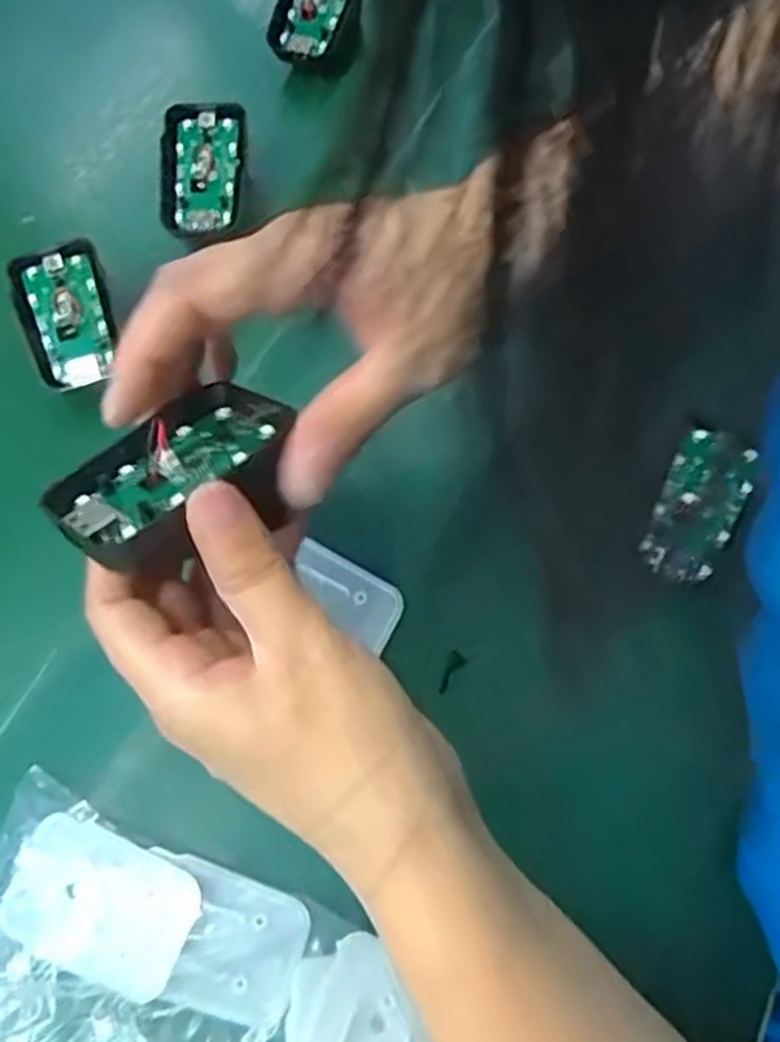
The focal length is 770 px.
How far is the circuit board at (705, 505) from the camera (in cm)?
31.5
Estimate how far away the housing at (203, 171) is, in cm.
40.6
